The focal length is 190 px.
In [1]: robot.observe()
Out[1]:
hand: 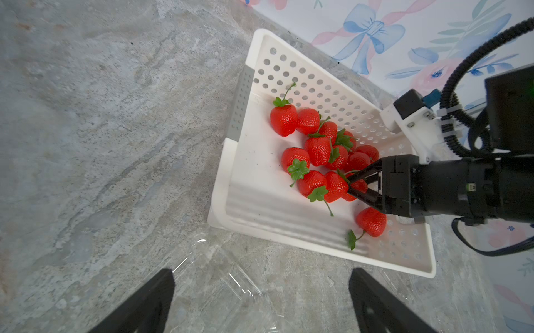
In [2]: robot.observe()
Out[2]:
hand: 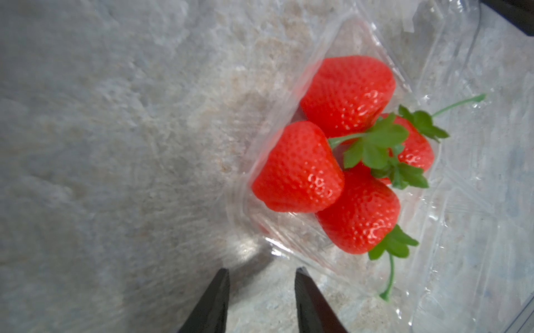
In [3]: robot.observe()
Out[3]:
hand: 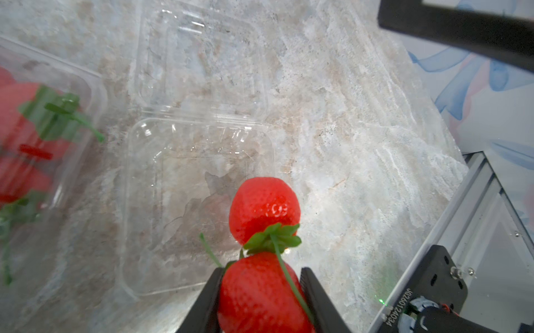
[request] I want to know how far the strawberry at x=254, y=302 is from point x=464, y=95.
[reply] Roughly 45.1 centimetres in a straight line.
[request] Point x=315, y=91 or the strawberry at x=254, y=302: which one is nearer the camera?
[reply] Looks like the strawberry at x=254, y=302.
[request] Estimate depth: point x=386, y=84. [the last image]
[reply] It's 27.3 centimetres away.
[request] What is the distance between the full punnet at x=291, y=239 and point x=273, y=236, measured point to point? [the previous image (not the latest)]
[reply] Just about 1.2 centimetres.
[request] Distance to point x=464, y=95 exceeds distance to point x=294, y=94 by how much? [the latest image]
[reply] My estimate is 10.3 centimetres.
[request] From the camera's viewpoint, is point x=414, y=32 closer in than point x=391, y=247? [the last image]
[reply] yes
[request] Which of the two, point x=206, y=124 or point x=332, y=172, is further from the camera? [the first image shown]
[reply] Point x=332, y=172 is more distant.
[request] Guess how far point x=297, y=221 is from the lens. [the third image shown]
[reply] About 10.2 centimetres.
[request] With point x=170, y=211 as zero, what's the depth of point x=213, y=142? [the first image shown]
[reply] About 4.3 centimetres further away.
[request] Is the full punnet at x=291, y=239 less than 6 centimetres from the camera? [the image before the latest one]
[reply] no
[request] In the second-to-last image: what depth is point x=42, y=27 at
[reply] I'd estimate 6.4 centimetres.
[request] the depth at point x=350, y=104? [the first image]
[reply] Roughly 28.0 centimetres from the viewpoint.
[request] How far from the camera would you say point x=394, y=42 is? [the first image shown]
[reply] It's 43.1 centimetres away.
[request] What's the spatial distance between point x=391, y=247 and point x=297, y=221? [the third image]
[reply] The distance is about 19.4 centimetres.
